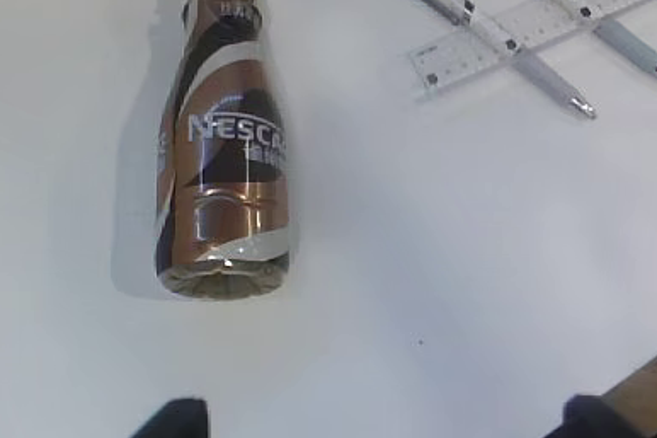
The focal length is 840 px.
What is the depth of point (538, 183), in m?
0.44
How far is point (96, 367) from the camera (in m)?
0.38
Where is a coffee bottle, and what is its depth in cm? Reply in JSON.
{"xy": [223, 212], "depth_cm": 34.7}
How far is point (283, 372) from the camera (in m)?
0.39
